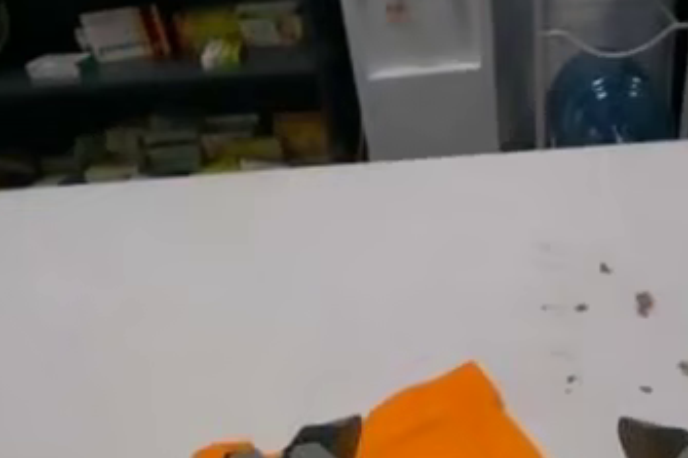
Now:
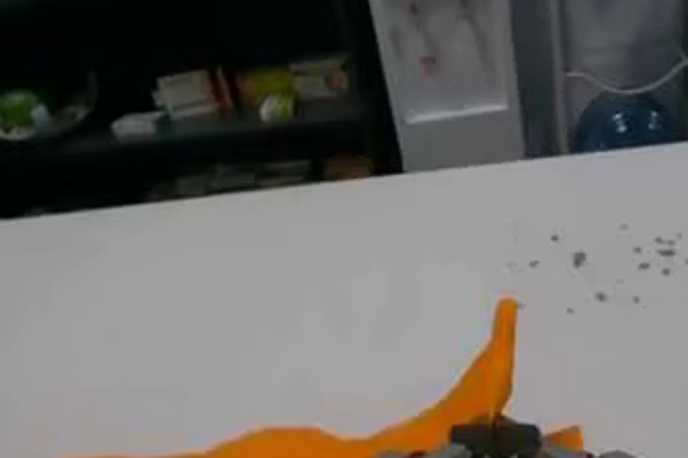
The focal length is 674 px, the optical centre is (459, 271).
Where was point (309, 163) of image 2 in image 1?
[256, 118]
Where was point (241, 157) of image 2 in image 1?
[179, 108]
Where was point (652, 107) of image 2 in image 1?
[634, 73]
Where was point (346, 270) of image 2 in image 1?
[320, 307]
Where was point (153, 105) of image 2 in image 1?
[75, 45]
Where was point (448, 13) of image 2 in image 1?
out of view
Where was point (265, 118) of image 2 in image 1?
[207, 65]
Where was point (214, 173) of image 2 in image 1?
[149, 125]
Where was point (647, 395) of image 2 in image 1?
out of view
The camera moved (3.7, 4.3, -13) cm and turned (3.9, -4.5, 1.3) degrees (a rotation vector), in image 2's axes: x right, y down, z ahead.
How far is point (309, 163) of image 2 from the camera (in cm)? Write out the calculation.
Match in image 1: (256, 118)
Lens distortion: small
With the camera's turn undone = (256, 118) rotated by (-3.9, 4.5, -1.3) degrees = (312, 172)
Disparity in y = 172 - 163 = 9 px, too small to triangulate
Depth by eye ≈ 194.5 cm
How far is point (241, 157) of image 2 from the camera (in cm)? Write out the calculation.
Match in image 1: (179, 108)
Lens distortion: small
With the camera's turn undone = (179, 108) rotated by (-3.9, 4.5, -1.3) degrees = (240, 165)
Disparity in y = 165 - 157 = 8 px, too small to triangulate
Depth by eye ≈ 192.8 cm
